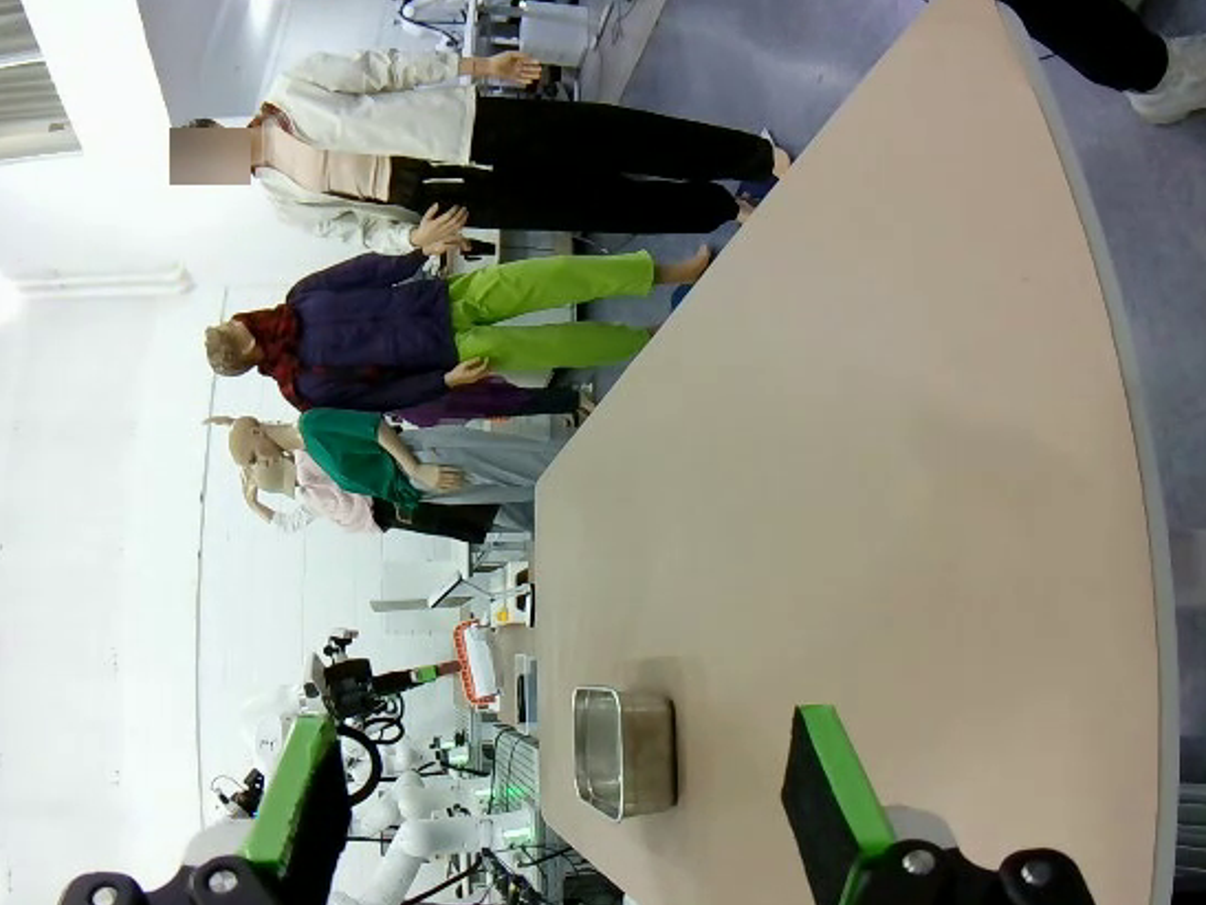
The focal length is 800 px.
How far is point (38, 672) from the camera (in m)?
4.108
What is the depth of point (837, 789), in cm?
11.7
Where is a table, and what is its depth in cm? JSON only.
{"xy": [863, 419], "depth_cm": 44.0}
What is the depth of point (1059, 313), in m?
0.288
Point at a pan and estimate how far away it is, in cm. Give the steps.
Pixel: (621, 749)
Edge pixels: (622, 691), (628, 818)
Size in pixels = sqrt((628 - 622)^2 + (818 - 691)^2) = 127 px
True size ≈ 11.6 cm
Depth = focal length * true size / size in pixels = 800 * 11.6 / 127 = 73.1 cm
